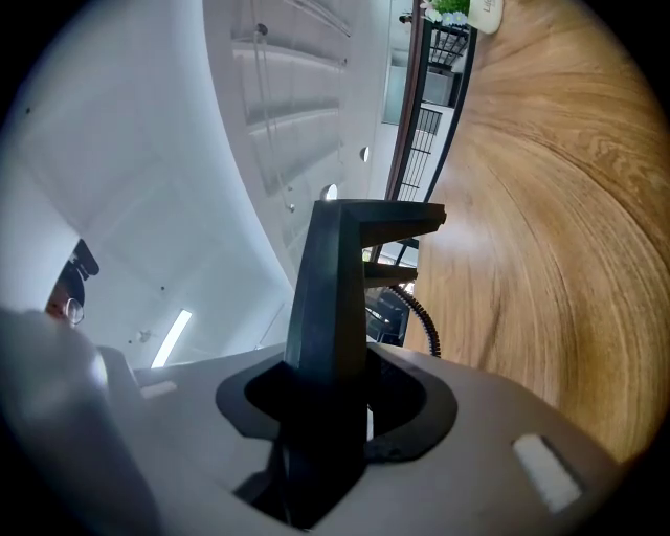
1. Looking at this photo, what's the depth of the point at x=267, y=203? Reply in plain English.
From where the picture was taken, the point at x=267, y=203 is about 1.6 meters away.
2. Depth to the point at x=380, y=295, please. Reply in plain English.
The point at x=380, y=295 lies at roughly 1.4 meters from the camera.
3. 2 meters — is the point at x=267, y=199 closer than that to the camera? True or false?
True.
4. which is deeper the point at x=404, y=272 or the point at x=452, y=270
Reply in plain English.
Between the point at x=404, y=272 and the point at x=452, y=270, the one lying at greater depth is the point at x=452, y=270.
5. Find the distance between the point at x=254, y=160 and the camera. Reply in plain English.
The distance between the lens and the point at x=254, y=160 is 1.3 meters.
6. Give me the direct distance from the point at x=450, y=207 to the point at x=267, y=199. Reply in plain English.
The real-world distance between the point at x=450, y=207 and the point at x=267, y=199 is approximately 1.7 meters.
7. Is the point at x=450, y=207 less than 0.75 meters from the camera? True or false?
True.
